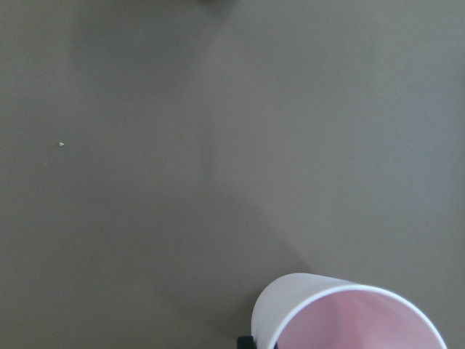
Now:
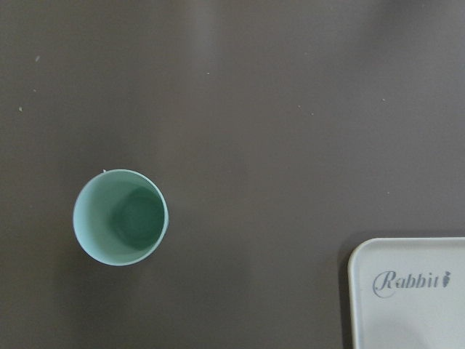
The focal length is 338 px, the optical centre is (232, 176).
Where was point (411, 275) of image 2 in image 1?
out of view
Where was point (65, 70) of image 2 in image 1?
out of view
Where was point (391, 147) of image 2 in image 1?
out of view
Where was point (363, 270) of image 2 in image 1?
out of view
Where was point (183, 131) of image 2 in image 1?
out of view
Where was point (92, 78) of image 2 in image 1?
out of view
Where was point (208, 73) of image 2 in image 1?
out of view
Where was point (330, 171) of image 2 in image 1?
out of view
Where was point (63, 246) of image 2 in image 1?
out of view
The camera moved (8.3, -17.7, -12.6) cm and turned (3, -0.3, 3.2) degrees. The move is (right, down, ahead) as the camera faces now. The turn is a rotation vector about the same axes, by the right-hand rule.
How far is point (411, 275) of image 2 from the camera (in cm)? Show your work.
Same point in image 1: out of view, so can't triangulate
Estimated depth ~ 36.5 cm
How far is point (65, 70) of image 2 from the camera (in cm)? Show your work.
Same point in image 1: out of view, so can't triangulate
Estimated depth ~ 37.7 cm
